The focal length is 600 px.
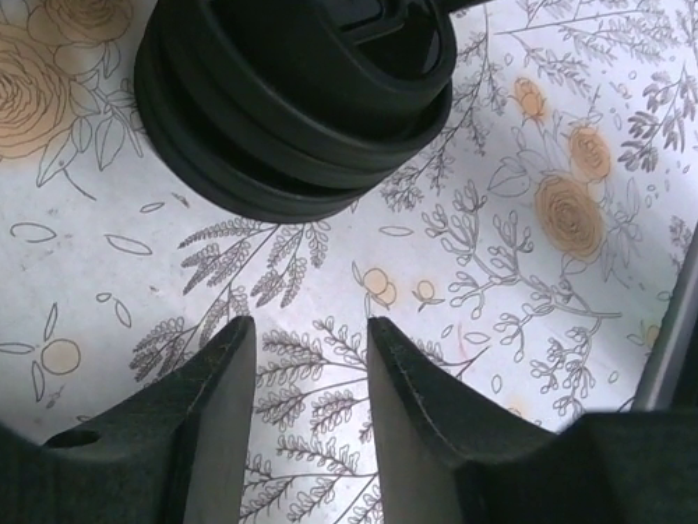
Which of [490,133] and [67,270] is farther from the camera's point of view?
[490,133]

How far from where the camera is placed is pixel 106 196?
16.6 centimetres

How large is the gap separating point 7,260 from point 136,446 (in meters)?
0.10

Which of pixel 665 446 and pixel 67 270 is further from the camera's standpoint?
pixel 67 270

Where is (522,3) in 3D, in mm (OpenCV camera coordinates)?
(85, -127, 293)

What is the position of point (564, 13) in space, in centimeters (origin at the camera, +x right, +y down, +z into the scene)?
(11.1, -12.8, 30.9)

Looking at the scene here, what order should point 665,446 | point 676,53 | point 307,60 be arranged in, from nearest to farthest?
point 665,446, point 307,60, point 676,53

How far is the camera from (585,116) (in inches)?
11.41

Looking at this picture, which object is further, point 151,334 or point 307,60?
point 151,334

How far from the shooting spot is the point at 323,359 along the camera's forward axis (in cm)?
18.5

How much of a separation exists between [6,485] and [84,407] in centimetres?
12.2

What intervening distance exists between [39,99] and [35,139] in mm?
12

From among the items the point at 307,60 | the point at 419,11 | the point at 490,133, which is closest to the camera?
the point at 307,60

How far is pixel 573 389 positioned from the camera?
9.15 inches

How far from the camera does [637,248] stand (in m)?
0.28

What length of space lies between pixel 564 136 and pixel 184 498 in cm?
25.2

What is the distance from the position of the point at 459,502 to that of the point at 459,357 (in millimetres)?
157

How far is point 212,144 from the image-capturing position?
0.539ft

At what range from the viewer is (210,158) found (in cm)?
16.5

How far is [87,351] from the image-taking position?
15.2cm

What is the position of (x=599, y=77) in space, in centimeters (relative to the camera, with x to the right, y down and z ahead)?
(12.7, -9.4, 30.6)

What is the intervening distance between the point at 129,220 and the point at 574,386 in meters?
0.17

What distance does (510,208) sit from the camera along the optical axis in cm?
24.6
